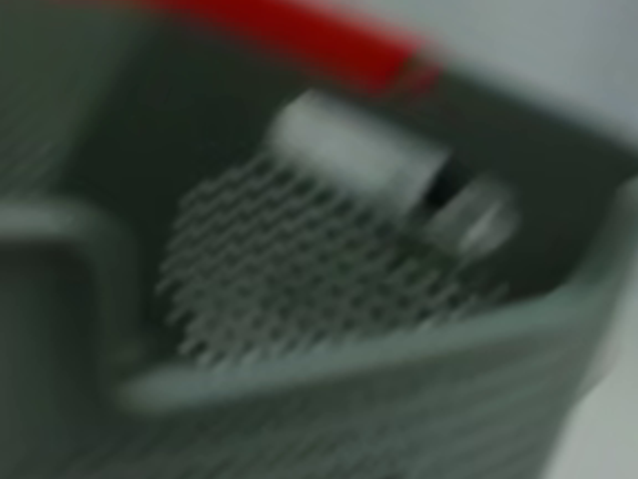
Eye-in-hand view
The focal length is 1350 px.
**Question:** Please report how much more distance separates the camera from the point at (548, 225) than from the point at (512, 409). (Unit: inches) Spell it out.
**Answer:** Three inches.

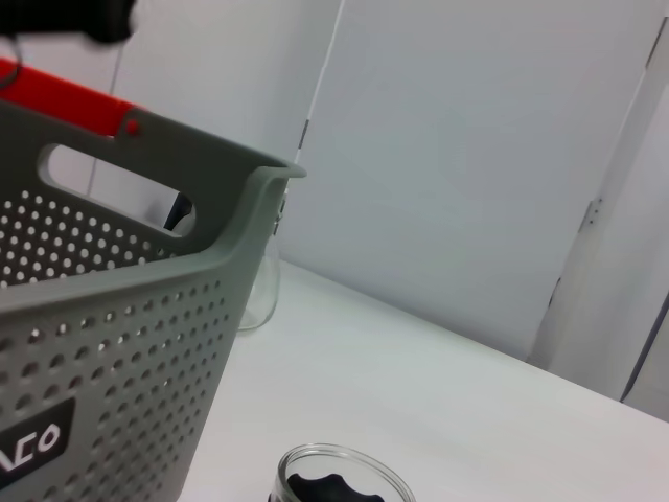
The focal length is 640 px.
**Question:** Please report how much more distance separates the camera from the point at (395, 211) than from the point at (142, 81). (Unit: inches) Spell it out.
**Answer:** Eleven inches.

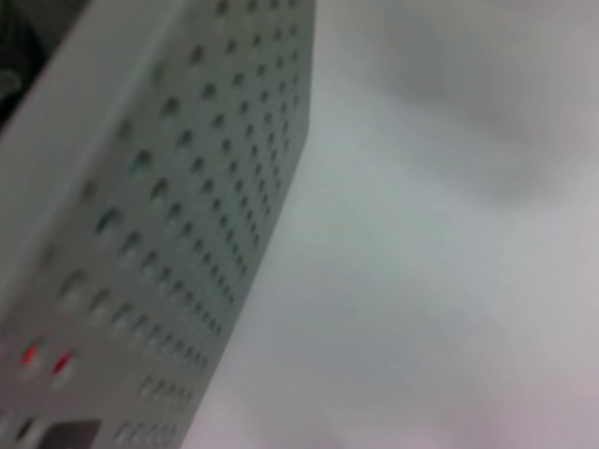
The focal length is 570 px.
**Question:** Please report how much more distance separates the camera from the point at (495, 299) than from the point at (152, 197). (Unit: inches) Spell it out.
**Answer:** Four inches.

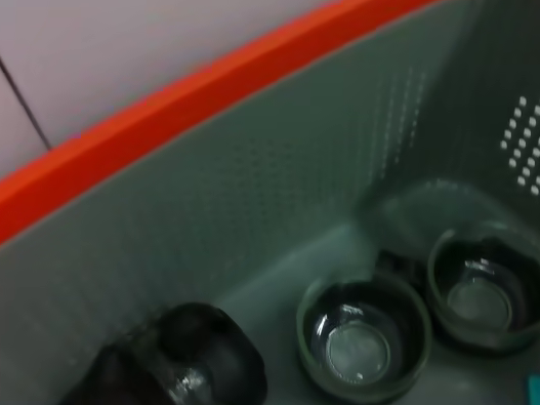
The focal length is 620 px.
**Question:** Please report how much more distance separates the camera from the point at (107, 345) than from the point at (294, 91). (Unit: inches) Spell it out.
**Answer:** Two inches.

